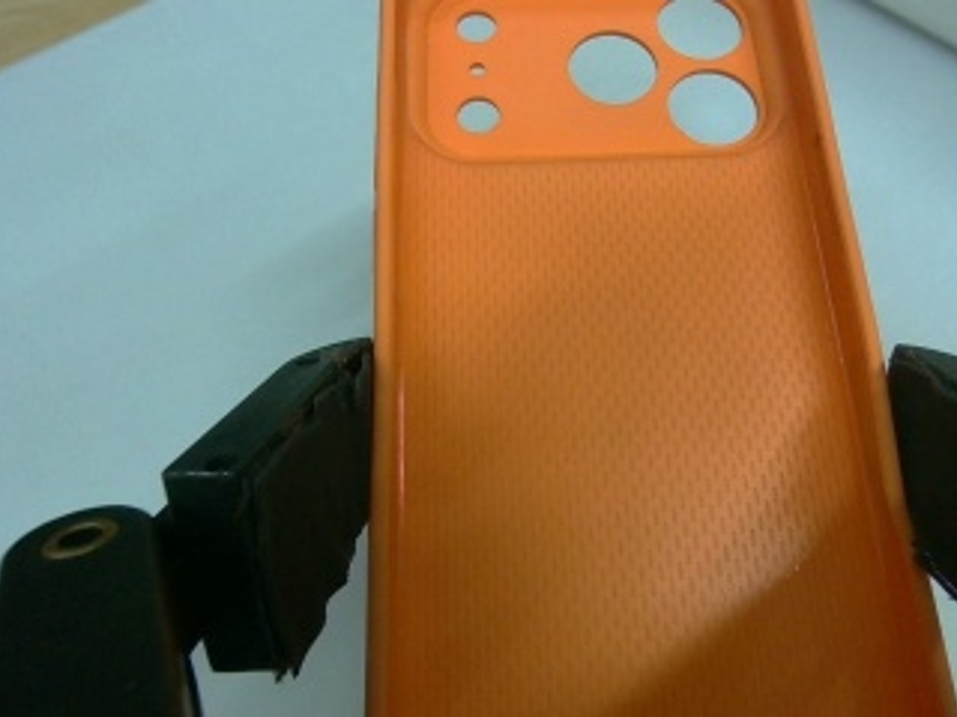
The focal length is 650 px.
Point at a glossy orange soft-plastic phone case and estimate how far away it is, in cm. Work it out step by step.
Location: (641, 560)
Opposite edges: (378, 358), (880, 358)
Size in the image = 880 − 378 = 502 px
Physical size ≈ 6.9 cm
Distance from the camera = focal length × physical size / size in the image = 650 × 6.9 / 502 = 8.9 cm
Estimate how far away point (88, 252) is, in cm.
20.1
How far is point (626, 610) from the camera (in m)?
0.08
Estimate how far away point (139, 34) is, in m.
0.25
